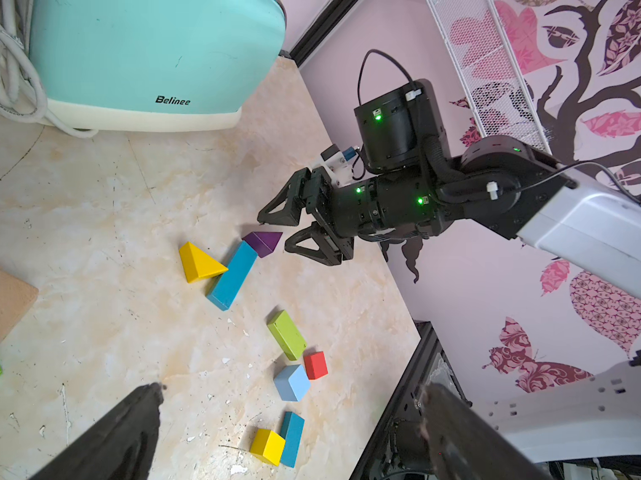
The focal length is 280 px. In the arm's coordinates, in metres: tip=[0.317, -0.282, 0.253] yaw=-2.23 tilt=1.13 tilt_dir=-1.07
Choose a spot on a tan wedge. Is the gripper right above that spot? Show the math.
Tan wedge: pixel (6, 298)
Going straight down, the gripper lands at: (114, 407)
Offset right in the picture: about -0.097 m
Offset up in the picture: about 0.065 m
Picture right, in the arm's axes = (cos(yaw), sin(yaw)) = (cos(-2.23), sin(-2.23)) = (-0.612, -0.790)
Picture up, in the arm's axes = (-sin(yaw), cos(yaw)) = (0.790, -0.612)
Move = offset right * picture right + offset up * picture up = -0.097 * (-0.612, -0.790) + 0.065 * (0.790, -0.612) = (0.111, 0.037) m
Goal = tip + move = (0.317, -0.282) + (0.111, 0.037) = (0.428, -0.245) m
Distance to move = sqrt(0.111^2 + 0.037^2) = 0.117 m
Lined up (within 0.02 m)? 0.117 >= 0.02, so no
